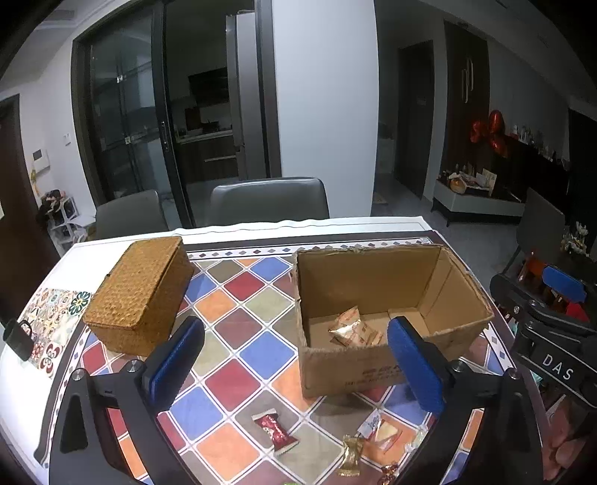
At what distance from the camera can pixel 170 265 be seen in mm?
399

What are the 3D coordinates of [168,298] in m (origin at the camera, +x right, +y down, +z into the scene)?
(-0.239, 0.084, 0.377)

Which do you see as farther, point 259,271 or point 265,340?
point 259,271

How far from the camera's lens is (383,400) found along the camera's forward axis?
0.261 meters

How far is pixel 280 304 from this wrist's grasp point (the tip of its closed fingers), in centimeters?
30.0

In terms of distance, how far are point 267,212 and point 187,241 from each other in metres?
0.261

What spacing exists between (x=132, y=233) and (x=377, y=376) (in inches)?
36.39

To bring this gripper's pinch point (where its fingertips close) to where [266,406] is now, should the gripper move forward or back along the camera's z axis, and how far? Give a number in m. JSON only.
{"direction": "forward", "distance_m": 0.137}

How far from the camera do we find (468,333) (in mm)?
192

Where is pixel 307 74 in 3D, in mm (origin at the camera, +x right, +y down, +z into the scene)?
(63, -978, 972)

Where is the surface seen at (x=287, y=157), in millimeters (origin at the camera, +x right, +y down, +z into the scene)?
(-46, -567, 1273)

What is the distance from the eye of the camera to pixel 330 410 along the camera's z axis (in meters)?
0.258

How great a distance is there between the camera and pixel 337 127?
1.172 metres

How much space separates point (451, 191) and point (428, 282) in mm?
2083

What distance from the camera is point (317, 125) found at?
3.811 feet

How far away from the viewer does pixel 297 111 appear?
110.7 cm

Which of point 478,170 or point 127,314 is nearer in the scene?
point 127,314

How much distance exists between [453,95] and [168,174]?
2691mm

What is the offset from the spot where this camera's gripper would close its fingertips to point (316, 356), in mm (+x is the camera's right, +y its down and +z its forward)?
(19, 56, 58)

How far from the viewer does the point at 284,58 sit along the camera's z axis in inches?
35.66

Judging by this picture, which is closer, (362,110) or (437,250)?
(437,250)

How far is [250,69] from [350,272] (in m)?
1.387

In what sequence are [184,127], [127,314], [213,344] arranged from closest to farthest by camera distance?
[127,314]
[213,344]
[184,127]

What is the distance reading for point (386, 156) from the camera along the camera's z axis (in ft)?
10.185

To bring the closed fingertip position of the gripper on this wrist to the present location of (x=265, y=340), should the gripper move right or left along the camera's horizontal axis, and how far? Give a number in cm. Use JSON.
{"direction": "left", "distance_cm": 5.0}

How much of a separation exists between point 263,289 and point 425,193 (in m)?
2.695

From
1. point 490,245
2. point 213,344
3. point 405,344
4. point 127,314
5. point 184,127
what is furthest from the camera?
point 184,127
